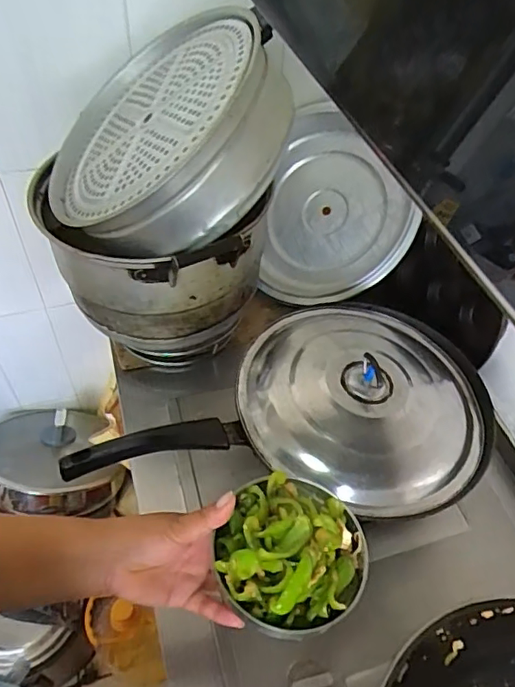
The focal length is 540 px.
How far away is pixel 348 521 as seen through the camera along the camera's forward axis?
0.472 meters

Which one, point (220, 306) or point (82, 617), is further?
point (82, 617)

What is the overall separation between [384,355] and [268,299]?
0.367 m

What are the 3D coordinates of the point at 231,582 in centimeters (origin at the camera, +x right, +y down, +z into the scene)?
(-2.1, 18.6, 42.5)

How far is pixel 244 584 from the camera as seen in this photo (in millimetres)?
425

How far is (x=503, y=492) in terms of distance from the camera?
77.4 centimetres

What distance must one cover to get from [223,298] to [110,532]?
42.4 centimetres

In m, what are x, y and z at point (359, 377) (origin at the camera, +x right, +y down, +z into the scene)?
(0.127, 0.042, 0.677)

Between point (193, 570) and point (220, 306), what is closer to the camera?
point (193, 570)

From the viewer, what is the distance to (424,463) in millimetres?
630

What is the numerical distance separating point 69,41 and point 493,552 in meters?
1.040

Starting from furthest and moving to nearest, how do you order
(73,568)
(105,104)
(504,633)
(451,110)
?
(451,110), (105,104), (504,633), (73,568)

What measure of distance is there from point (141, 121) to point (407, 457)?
0.559m

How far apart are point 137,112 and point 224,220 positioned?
9.96 inches

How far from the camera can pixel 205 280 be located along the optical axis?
29.79 inches

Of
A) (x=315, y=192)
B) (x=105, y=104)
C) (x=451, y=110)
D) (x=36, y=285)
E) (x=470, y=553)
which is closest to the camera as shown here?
(x=470, y=553)

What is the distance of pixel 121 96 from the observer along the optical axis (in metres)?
0.838

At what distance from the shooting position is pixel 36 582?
434 millimetres

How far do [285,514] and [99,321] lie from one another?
1.588ft

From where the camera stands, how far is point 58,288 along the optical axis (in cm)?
118.3

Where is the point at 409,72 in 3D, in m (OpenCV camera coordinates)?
(0.342, -0.609, 1.221)

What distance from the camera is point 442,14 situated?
112.8 centimetres

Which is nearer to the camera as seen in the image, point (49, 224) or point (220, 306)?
point (49, 224)
